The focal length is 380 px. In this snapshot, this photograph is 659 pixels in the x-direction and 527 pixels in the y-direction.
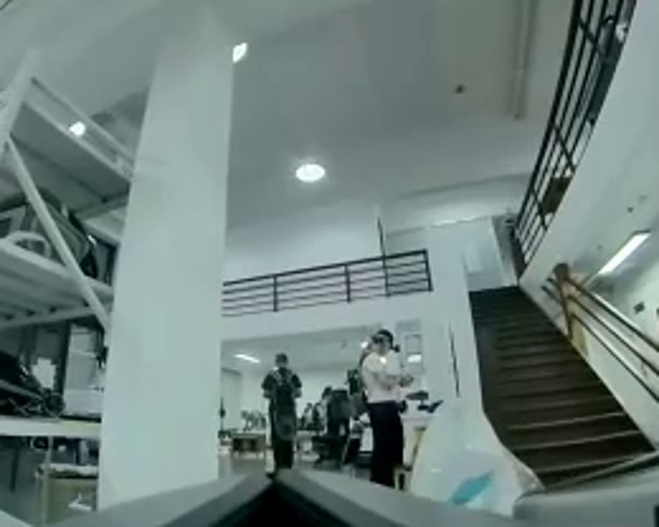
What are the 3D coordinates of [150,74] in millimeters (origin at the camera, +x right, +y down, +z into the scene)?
(-813, -916, 1591)

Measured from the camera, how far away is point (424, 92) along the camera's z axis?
5.783m

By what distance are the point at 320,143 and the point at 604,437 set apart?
5.806 metres

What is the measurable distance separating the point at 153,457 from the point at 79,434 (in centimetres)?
21.3

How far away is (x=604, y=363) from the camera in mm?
3405

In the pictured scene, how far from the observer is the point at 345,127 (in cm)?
635.7

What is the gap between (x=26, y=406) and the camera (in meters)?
0.945

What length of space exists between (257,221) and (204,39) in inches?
254.60

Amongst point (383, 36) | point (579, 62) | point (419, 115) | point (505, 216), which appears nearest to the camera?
point (579, 62)

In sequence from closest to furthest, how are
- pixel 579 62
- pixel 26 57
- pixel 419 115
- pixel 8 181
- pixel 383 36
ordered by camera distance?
pixel 26 57
pixel 8 181
pixel 579 62
pixel 383 36
pixel 419 115

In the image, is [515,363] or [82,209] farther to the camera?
[515,363]

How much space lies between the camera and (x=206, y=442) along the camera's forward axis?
2.957 feet

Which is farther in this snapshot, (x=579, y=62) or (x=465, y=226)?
(x=465, y=226)

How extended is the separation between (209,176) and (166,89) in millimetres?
388

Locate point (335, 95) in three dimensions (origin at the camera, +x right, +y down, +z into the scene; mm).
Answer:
(145, -2568, 5656)

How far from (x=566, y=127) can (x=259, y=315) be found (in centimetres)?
540.8

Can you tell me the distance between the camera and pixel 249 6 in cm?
141.3

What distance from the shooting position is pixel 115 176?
3.763ft

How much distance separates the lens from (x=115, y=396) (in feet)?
2.666

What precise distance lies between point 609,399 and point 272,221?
6302 mm

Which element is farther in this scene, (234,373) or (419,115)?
(234,373)

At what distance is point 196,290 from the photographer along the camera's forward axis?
100.4cm

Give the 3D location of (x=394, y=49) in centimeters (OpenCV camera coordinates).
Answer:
(95.1, -293.8, 499.6)
